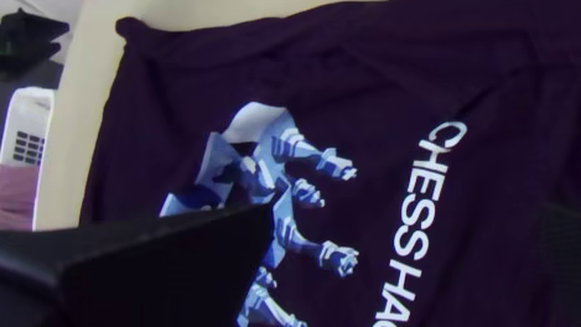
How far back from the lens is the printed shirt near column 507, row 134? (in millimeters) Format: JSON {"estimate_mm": 255}
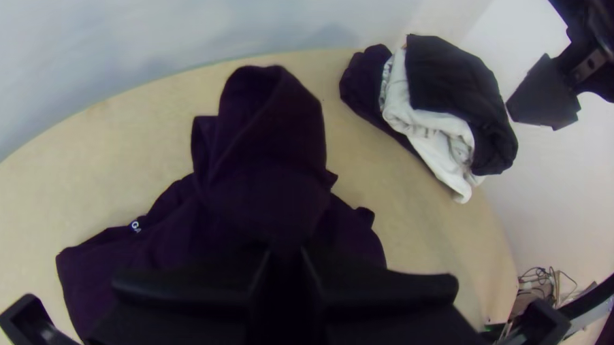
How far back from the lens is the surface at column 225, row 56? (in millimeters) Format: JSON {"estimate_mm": 380}
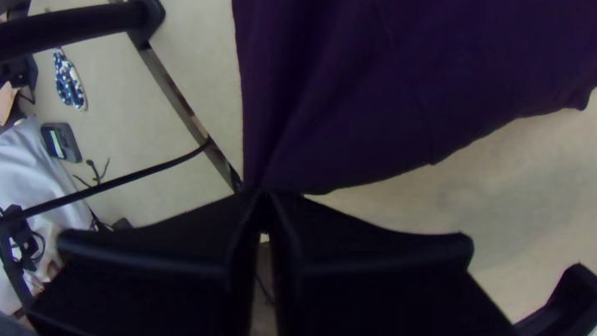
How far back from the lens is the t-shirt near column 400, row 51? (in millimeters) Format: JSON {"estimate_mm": 164}
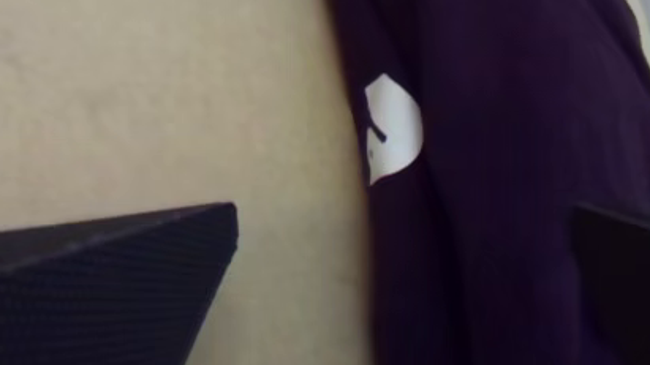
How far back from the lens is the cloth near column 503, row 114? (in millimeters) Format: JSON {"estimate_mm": 133}
